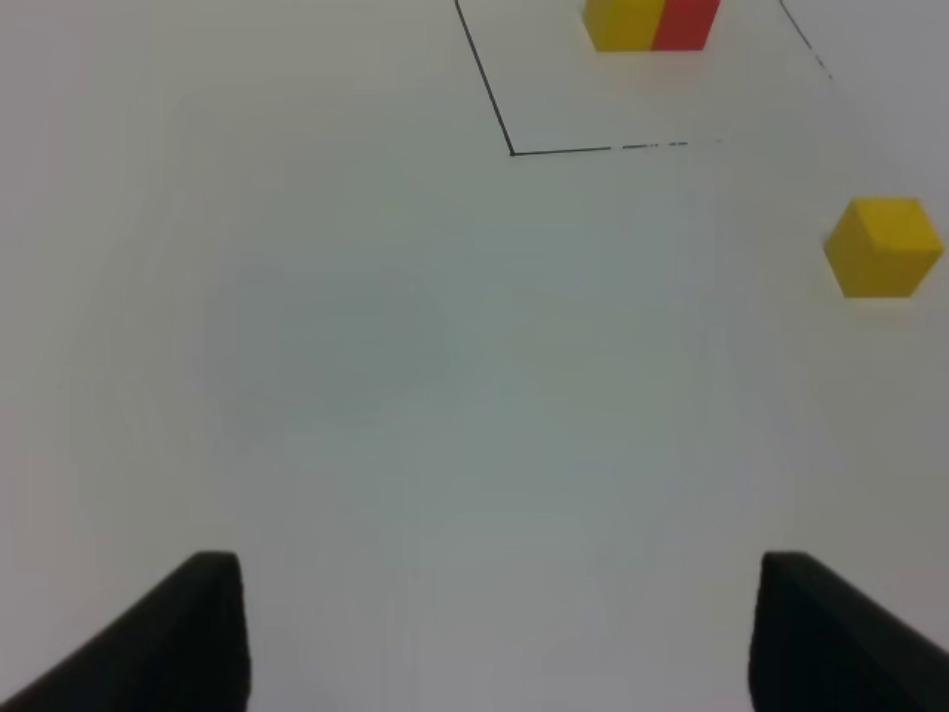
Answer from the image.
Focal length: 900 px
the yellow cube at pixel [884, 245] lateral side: right
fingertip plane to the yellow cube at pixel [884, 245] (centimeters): 33.0
